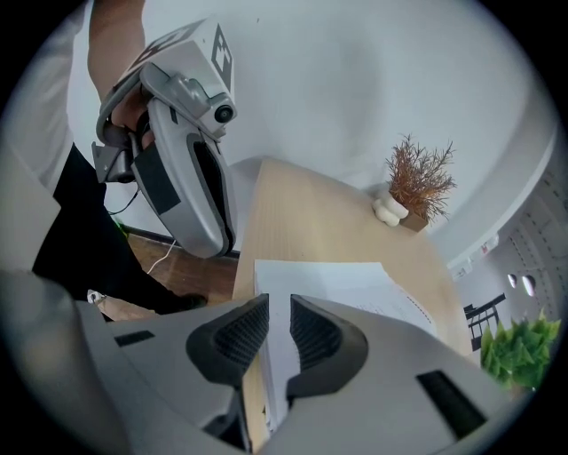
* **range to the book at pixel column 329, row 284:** 18 cm
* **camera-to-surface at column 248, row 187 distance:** 49 cm
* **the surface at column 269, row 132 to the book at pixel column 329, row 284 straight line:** 43 cm
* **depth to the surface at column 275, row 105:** 30 cm
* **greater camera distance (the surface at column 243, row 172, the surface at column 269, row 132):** the surface at column 243, row 172
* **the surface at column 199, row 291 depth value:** 74 cm
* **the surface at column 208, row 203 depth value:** 7 cm
